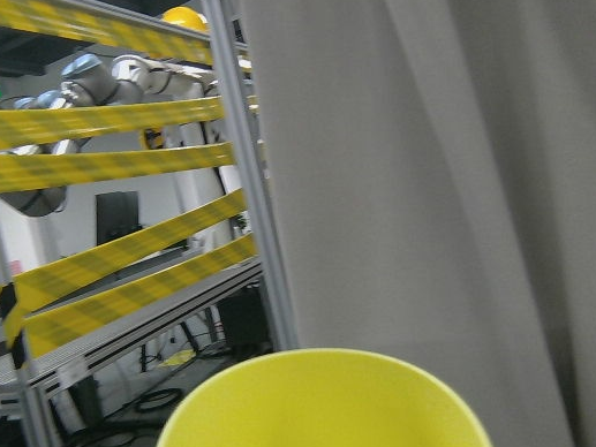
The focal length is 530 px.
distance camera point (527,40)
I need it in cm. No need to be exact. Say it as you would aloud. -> sixty-seven centimetres
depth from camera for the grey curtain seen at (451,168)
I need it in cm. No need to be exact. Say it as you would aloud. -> sixty-five centimetres
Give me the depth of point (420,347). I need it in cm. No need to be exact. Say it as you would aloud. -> seventy-nine centimetres
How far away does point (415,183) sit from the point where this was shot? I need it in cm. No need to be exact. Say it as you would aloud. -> seventy-seven centimetres
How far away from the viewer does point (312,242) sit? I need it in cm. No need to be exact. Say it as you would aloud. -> eighty centimetres
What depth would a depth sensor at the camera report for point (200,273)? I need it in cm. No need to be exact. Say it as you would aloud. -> one hundred eighty-four centimetres
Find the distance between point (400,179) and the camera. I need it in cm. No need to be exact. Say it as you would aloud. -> seventy-eight centimetres
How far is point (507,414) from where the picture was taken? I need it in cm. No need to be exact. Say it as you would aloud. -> seventy-two centimetres
